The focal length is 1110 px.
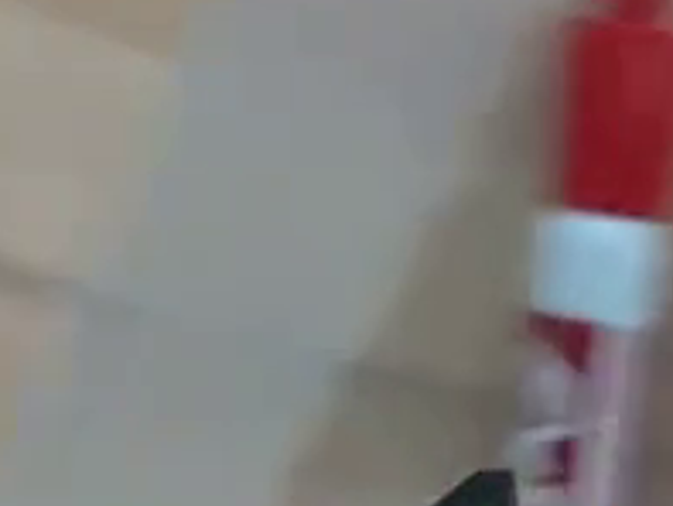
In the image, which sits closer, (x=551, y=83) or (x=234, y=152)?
(x=551, y=83)

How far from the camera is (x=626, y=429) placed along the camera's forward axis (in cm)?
14.5

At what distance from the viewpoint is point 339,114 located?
169mm

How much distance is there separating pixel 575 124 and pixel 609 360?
0.03 metres

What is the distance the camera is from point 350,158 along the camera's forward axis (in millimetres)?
169

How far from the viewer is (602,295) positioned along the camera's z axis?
0.14m

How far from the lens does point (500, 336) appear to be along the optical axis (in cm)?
16.0

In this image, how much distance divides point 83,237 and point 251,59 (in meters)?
0.04

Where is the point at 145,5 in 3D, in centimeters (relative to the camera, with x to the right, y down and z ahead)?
(-2.7, -3.7, 18.1)

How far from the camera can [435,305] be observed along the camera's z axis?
0.539 ft

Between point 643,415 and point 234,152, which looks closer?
point 643,415

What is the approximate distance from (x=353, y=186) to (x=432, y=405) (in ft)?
0.11

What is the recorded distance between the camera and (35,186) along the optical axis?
191 millimetres

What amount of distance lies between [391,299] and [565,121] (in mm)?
41

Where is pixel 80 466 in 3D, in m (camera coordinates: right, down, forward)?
(-0.039, 0.035, 0.191)

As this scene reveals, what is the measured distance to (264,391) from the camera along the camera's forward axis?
0.581ft

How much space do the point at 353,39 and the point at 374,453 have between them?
0.199 feet

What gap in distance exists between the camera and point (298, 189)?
0.566 ft

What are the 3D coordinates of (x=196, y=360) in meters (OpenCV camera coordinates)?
(-0.020, 0.017, 0.182)
